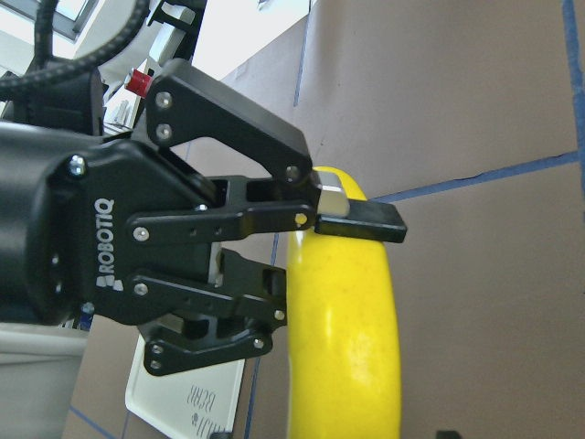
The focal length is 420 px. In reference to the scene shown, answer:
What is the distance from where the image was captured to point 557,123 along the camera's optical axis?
0.364m

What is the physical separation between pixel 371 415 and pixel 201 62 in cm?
142.1

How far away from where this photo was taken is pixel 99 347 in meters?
1.065

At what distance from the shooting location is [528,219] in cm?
35.8

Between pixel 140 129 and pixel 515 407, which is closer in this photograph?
pixel 140 129

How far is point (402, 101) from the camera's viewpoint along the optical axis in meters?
0.513

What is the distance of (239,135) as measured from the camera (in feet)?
0.494

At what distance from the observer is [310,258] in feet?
0.561

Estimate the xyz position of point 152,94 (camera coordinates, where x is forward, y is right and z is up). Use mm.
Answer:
(142, -47, 41)

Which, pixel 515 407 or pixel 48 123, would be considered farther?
pixel 515 407

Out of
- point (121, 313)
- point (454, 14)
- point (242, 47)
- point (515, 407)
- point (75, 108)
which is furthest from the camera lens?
point (242, 47)

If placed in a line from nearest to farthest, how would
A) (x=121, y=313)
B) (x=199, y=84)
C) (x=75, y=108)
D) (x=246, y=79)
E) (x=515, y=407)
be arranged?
(x=199, y=84) → (x=121, y=313) → (x=75, y=108) → (x=515, y=407) → (x=246, y=79)

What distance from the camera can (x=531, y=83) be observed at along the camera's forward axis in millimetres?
393

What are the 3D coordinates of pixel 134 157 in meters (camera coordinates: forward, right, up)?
(0.148, -0.056, 0.021)

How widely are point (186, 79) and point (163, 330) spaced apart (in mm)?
117

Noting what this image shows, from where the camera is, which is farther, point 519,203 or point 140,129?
point 519,203

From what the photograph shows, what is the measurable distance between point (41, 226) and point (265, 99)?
67.8cm

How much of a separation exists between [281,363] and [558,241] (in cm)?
34.8

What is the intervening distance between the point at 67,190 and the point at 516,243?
34.3 centimetres

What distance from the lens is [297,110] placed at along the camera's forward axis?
0.689m

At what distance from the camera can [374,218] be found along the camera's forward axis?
0.175m

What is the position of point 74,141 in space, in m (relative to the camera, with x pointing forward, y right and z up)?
(0.158, -0.082, 0.029)

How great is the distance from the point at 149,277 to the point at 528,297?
11.99 inches
